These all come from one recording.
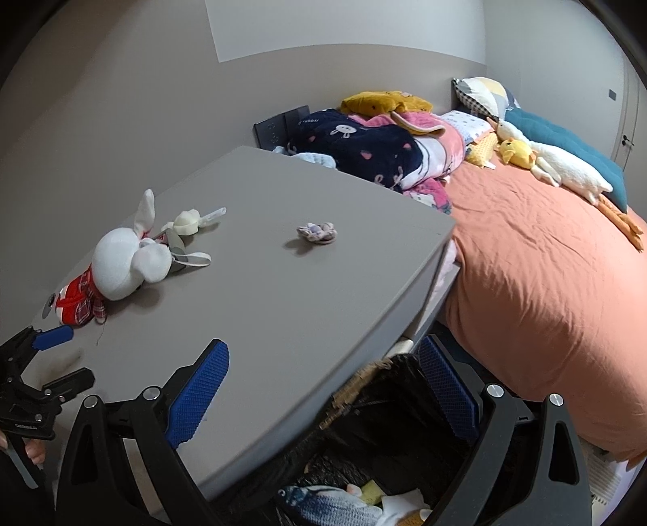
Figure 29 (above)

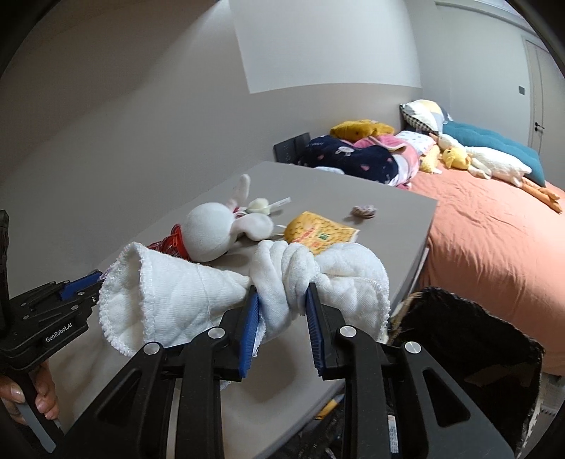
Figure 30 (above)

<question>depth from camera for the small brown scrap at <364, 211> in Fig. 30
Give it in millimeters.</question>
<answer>About 320 millimetres</answer>
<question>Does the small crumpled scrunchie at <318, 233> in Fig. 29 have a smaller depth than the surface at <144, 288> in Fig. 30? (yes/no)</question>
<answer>No</answer>
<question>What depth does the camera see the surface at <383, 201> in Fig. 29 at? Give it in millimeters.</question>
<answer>About 293 millimetres</answer>
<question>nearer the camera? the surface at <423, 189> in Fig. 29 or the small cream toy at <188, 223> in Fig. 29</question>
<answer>The small cream toy at <188, 223> in Fig. 29</answer>
